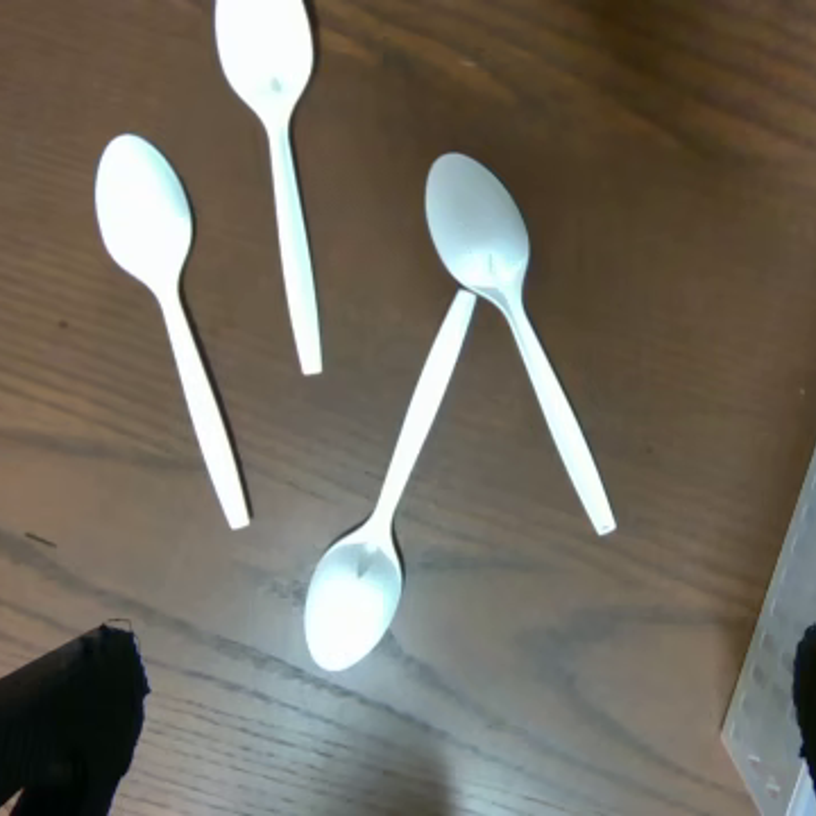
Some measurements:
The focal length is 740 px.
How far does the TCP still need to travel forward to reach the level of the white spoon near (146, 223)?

About 0.230 m.

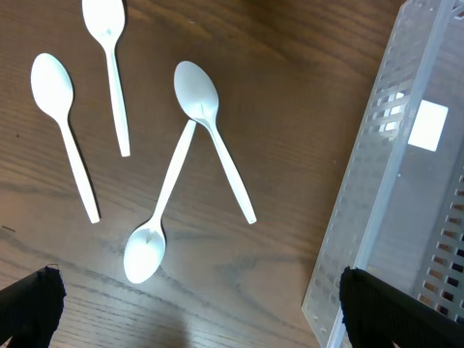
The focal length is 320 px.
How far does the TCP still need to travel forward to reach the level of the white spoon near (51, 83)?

About 0.230 m.

